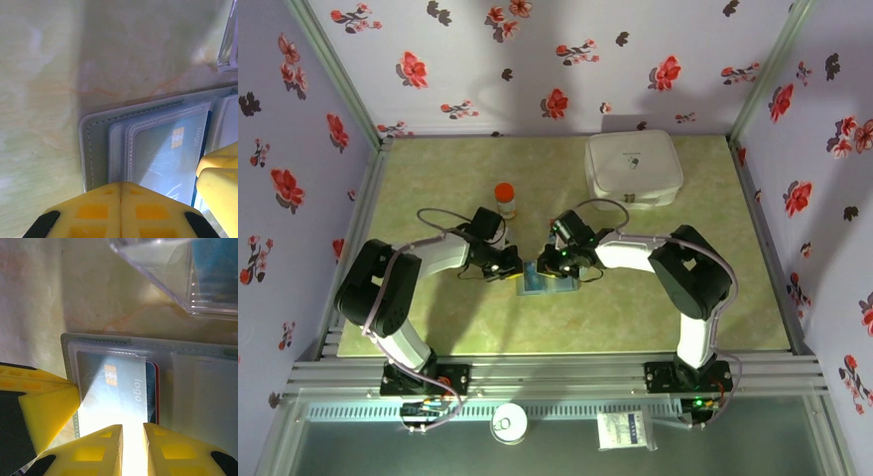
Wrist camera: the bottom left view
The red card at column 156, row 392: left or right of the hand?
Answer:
Going by the photo, right.
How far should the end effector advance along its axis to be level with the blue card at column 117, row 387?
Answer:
Still 0.7 inches.
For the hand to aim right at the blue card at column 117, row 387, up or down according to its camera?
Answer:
Go up.
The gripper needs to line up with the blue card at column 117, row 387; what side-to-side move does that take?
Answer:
Looks like 0.3 inches to the left.
